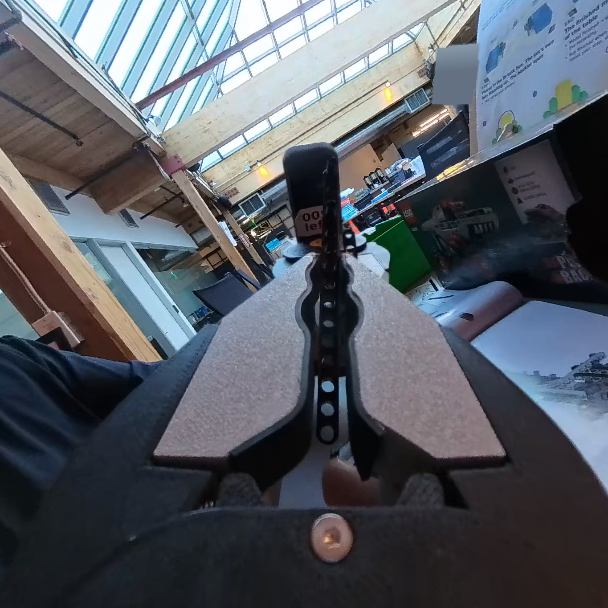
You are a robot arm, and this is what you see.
**please estimate depth for pixel (14, 292)
[m] Digits only.**
1.101

**What's the camera's distance to pixel (89, 120)? [m] Digits only.**
4.351

**How far is pixel (27, 284) from me, looking through this camera? [m] Digits only.**
1.085

